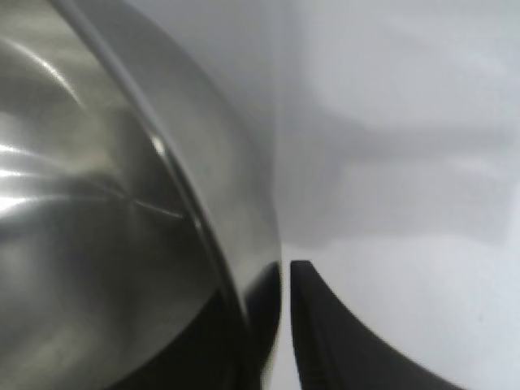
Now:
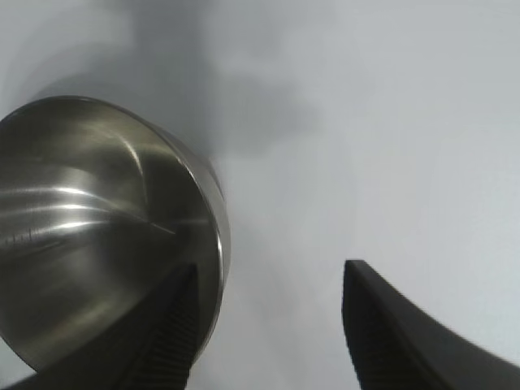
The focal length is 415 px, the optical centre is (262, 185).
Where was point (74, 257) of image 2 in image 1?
[3, 264]
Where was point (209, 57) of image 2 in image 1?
out of view
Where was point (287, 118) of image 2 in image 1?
out of view
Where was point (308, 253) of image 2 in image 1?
[477, 285]
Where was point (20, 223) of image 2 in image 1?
out of view
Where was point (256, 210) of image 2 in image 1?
[358, 185]
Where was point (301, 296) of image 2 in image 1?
[450, 370]
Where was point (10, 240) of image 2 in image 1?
out of view
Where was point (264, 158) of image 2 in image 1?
[385, 63]
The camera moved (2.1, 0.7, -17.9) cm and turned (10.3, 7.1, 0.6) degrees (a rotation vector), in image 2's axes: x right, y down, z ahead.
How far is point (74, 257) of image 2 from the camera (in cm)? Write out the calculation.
Match in image 1: (3, 264)
Lens distortion: small
Without the rotation = (3, 264) rotated by (-10.3, -7.1, -0.6) degrees = (-92, 360)
Disparity in x = -92 - 74 = -166 px
Pixels from centre = -92 - 262 = -354 px
Depth = (focal length × move right - pixels from centre × move ahead) / disparity = (415 × 2.1 - (-354) × (-17.9)) / (-166) = (871.5 - 6336.6) / (-166) = -5465.1 / (-166) = 32.9 cm
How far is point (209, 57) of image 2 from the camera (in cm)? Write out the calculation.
Match in image 1: out of view, so can't triangulate
Depth by eye ≈ 32.7 cm
